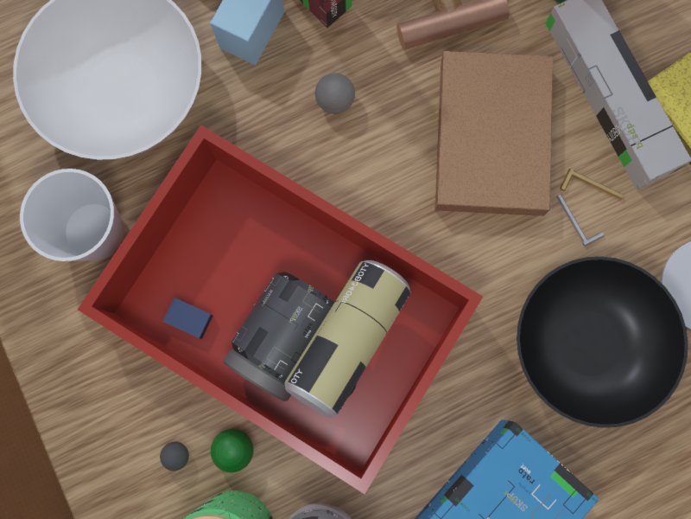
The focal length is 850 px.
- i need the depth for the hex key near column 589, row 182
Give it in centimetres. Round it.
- 84 centimeters
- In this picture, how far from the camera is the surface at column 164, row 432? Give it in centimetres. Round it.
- 81 centimeters
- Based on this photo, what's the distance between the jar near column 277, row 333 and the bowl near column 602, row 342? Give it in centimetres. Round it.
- 31 centimeters
